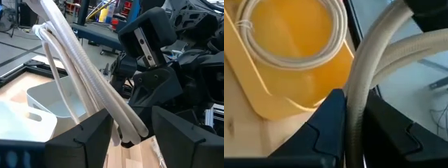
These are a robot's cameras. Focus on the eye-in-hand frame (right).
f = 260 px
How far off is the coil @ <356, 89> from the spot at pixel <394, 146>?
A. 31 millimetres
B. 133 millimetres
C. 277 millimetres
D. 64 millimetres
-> A. 31 millimetres
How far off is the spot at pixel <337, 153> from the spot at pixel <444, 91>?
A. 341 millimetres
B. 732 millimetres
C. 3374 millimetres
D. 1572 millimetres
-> C. 3374 millimetres
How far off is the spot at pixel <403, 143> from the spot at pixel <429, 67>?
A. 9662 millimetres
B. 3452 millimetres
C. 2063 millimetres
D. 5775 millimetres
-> B. 3452 millimetres
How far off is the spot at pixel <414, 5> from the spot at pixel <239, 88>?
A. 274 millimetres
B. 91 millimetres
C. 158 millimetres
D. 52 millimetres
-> A. 274 millimetres
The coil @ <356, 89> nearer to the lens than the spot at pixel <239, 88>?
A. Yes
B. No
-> A. Yes
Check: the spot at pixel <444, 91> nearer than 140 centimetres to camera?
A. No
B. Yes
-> A. No
